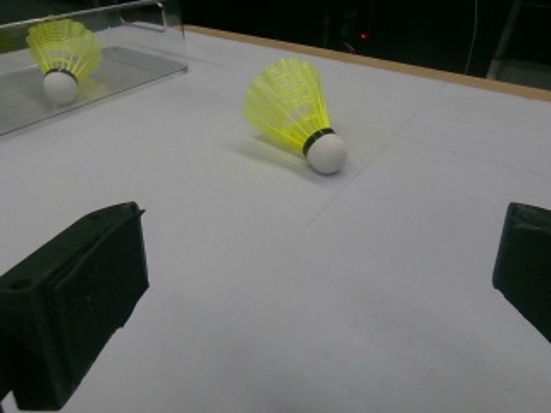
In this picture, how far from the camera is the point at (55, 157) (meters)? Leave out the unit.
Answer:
0.275
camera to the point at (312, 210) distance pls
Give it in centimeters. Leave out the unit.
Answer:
22.3
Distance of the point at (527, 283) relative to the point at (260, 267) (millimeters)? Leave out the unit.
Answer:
127
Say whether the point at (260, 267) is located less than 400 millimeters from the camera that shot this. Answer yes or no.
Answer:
Yes
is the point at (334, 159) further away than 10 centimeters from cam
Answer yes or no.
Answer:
Yes
